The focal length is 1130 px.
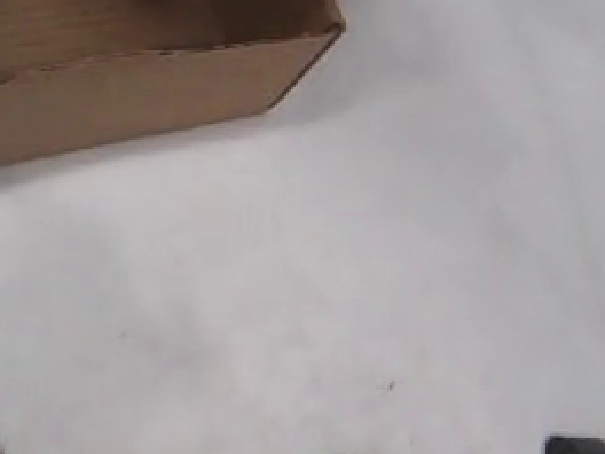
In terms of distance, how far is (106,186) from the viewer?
31.7 cm

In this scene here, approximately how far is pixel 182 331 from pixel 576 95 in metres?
0.19

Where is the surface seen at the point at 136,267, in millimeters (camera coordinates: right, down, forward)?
(-46, 11, 312)

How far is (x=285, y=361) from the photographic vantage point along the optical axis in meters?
0.32

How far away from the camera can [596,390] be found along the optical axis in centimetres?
37.4

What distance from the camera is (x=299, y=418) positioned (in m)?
0.32

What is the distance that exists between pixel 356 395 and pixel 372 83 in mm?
110

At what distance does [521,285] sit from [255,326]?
10.1 centimetres

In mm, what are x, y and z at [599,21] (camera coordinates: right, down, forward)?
(116, -80, 448)

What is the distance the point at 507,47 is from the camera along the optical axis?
1.371 feet

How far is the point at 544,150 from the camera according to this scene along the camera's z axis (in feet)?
1.33

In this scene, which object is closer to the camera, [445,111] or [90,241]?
[90,241]

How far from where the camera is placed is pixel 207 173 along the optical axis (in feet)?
1.10

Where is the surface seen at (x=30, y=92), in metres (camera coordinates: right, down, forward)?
(-0.065, -0.032, 0.267)

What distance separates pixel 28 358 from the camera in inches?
11.33

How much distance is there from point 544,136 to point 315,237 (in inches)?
4.35

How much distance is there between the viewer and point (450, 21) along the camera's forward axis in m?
0.41

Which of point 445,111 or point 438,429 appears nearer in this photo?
point 438,429

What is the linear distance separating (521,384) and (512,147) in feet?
0.28
